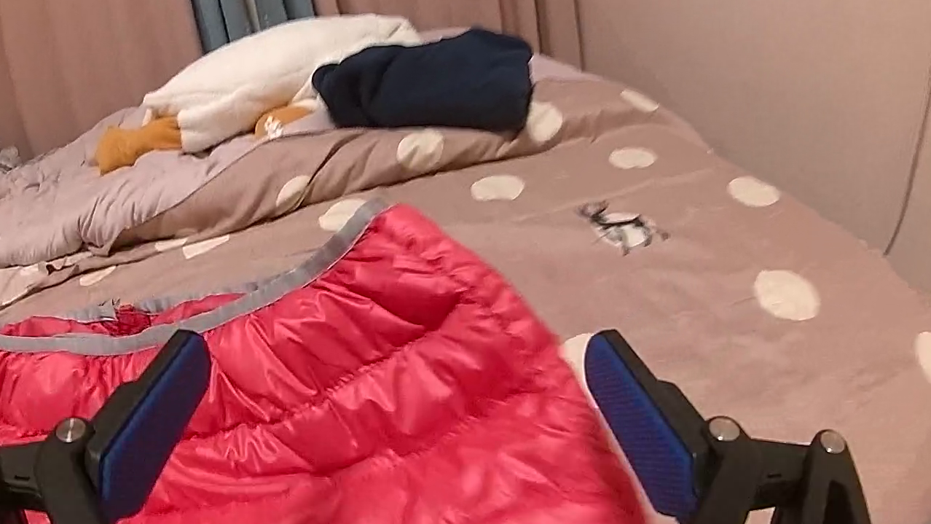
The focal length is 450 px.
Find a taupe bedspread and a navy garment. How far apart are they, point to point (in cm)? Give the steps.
Taupe bedspread: pixel (747, 300), depth ~ 28.8 cm
Navy garment: pixel (472, 79), depth ~ 62.0 cm
Difference across the image ~ 32.4 cm
Depth difference = 62.0 - 28.8 = 33.2 cm
Total distance = sqrt(difference across the image**2 + depth difference**2) = sqrt(32.4**2 + 33.2**2) = 46.4 cm
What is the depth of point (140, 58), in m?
1.221
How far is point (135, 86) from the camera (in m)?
1.252
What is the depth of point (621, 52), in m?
1.208
